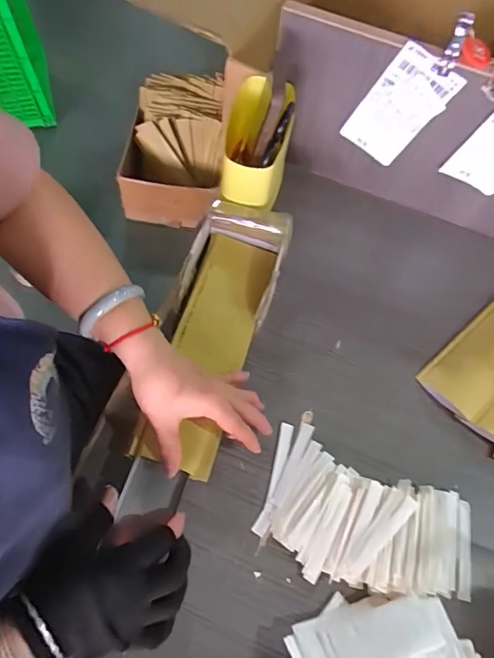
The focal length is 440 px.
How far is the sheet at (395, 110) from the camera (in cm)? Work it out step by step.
Opposite edges: (437, 58), (363, 151)
Actual size ≈ 13.8 cm
Size in pixels = √((437 - 363)² + (151 - 58)²) = 119 px
Distance from the camera = focal length · actual size / size in pixels = 440 · 13.8 / 119 = 51.0 cm
